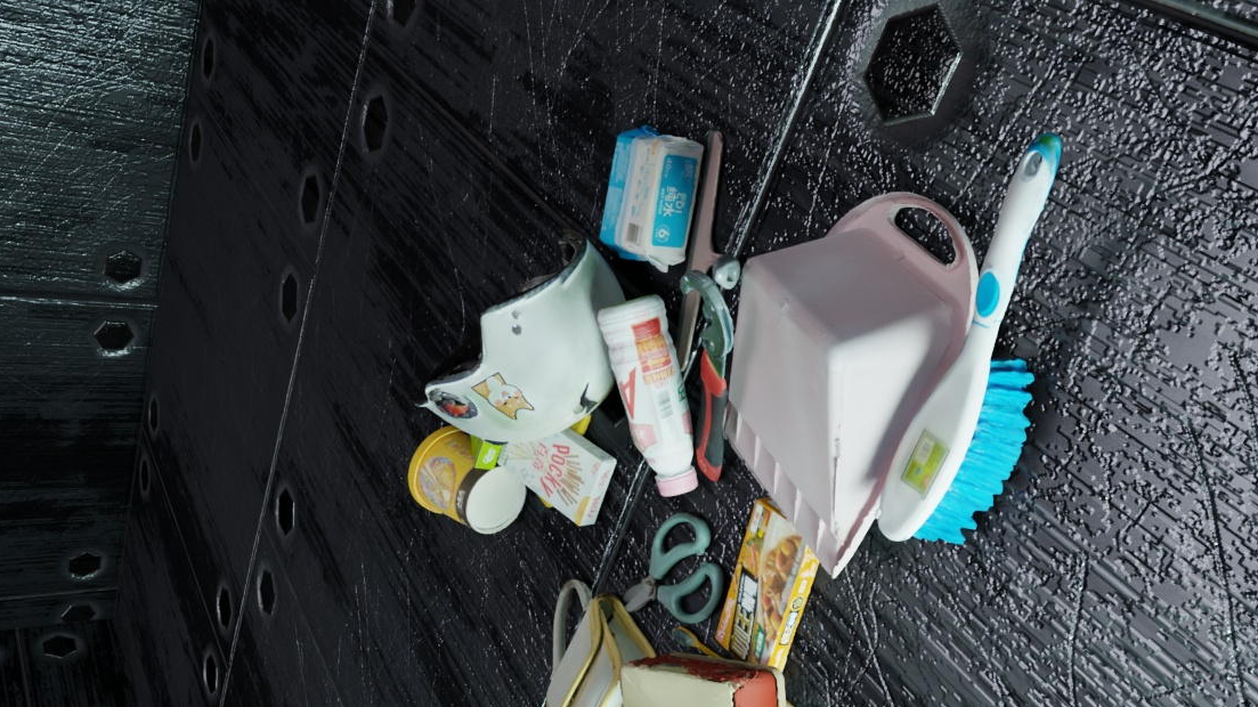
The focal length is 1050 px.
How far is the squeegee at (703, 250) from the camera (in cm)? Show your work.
Opposite edges: (721, 133), (681, 371)
Actual size across the line of sight ≈ 22.0 cm
Size in the image = √((721 − 681)² + (371 − 133)²) = 241 px
Depth = focal length × actual size / size in the image = 1050 × 22.0 / 241 = 95.9 cm
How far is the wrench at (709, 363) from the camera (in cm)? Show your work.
Opposite edges: (699, 271), (718, 479)
Actual size across the line of sight ≈ 18.8 cm
Size in the image = √((718 − 699)² + (479 − 271)²) = 209 px
Depth = focal length × actual size / size in the image = 1050 × 18.8 / 209 = 94.4 cm
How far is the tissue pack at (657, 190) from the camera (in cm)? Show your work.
Opposite edges: (648, 126), (624, 259)
Actual size across the line of sight ≈ 13.9 cm
Size in the image = √((648 − 624)² + (259 − 126)²) = 135 px
Depth = focal length × actual size / size in the image = 1050 × 13.9 / 135 = 108.1 cm
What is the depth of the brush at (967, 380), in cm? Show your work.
Opposite edges: (1060, 139), (891, 540)
Actual size across the line of sight ≈ 30.7 cm
Size in the image = √((1060 − 891)² + (540 − 139)²) = 435 px
Depth = focal length × actual size / size in the image = 1050 × 30.7 / 435 = 74.1 cm
